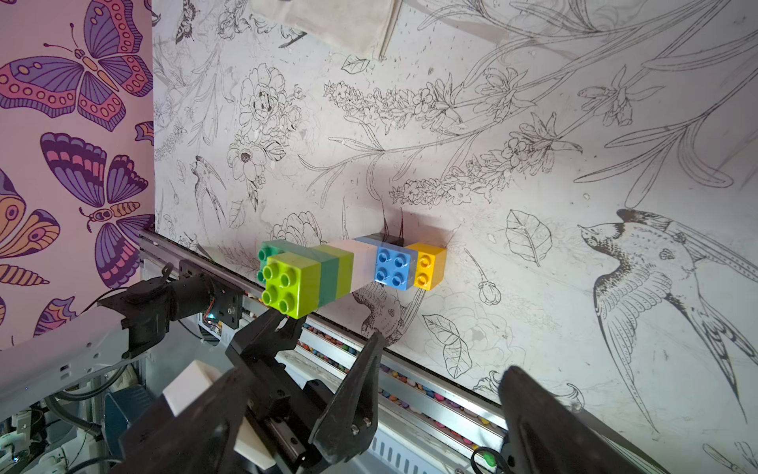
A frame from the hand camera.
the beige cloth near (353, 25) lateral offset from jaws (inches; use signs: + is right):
-0.9
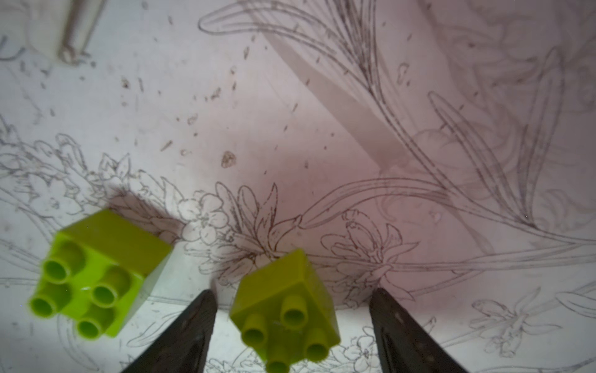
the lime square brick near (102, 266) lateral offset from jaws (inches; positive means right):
-2.6
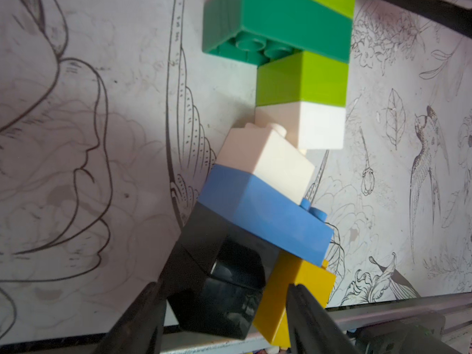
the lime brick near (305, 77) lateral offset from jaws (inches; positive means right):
1.3
